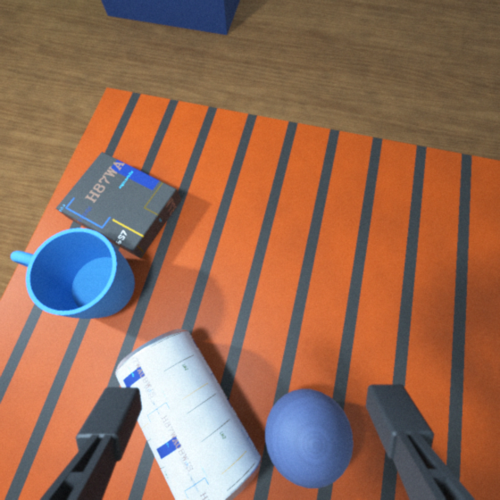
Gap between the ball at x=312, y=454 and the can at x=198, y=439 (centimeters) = 0.7
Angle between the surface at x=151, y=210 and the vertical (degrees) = 90
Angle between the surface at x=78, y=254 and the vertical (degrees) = 7
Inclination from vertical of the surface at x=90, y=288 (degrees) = 90
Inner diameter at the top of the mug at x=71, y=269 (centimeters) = 6.9
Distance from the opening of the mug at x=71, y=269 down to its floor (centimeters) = 5.6
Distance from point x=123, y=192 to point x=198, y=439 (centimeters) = 24.1
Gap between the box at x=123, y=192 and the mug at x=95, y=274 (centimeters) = 0.7
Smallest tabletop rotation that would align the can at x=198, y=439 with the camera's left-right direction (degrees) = 57
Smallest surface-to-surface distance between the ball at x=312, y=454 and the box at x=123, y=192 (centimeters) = 18.9
